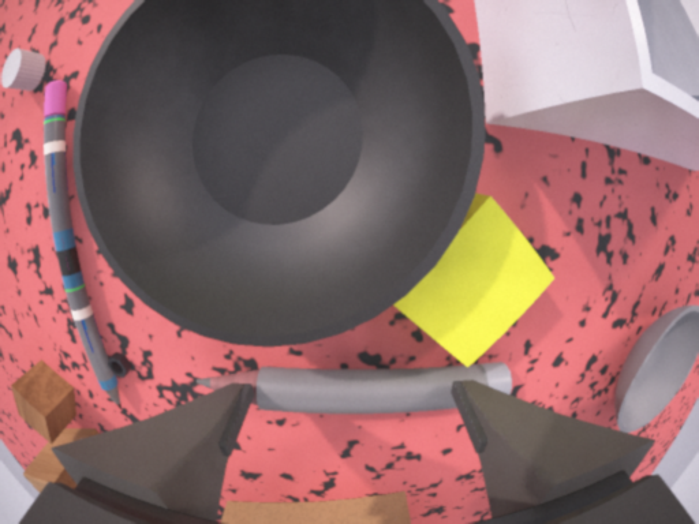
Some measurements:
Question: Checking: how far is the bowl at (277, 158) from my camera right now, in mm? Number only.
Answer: 84

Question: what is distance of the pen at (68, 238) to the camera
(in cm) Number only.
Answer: 8.6

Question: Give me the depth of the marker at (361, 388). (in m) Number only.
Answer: 0.095

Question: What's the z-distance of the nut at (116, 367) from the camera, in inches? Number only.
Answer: 4.2

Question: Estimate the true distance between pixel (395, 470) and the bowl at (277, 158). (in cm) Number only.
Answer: 14.3

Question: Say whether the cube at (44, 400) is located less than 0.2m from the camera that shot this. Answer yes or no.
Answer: yes

